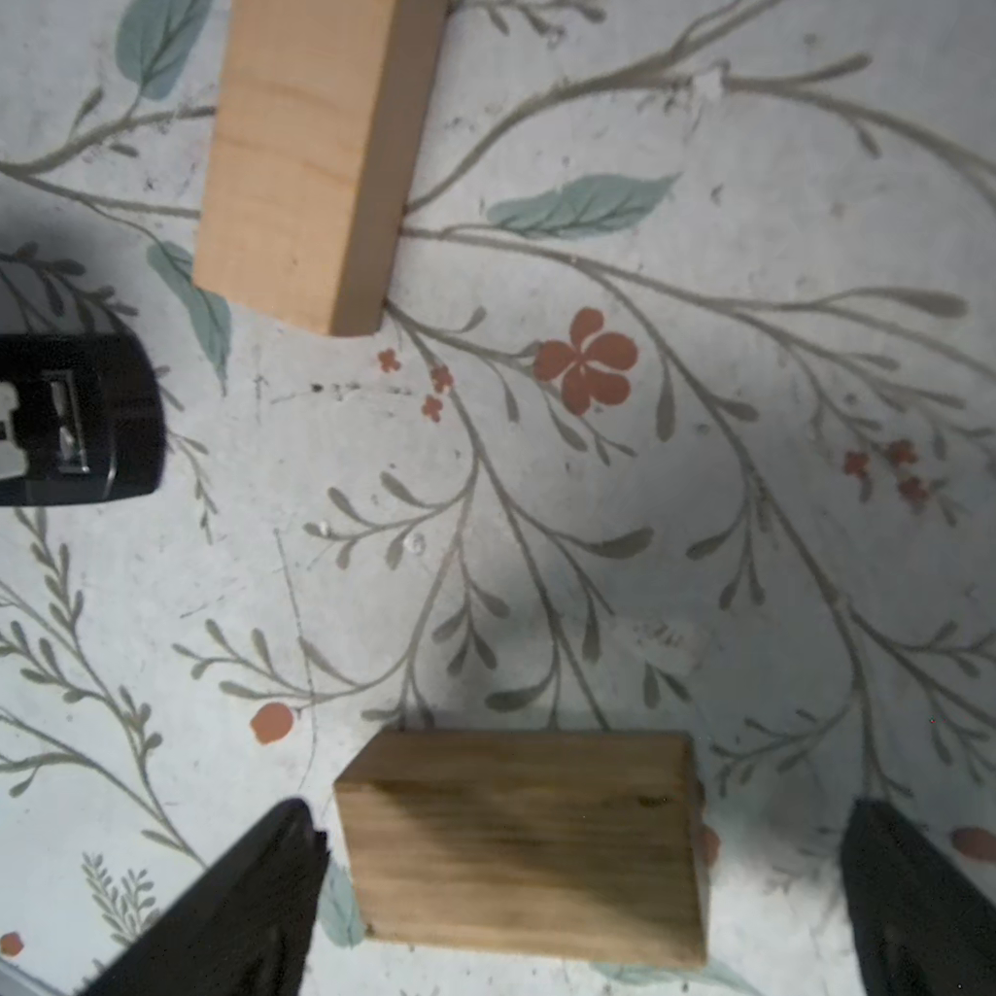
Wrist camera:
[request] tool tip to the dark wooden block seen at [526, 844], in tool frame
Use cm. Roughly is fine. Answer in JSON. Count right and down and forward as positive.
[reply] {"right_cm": -1, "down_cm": 1, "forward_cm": 0}
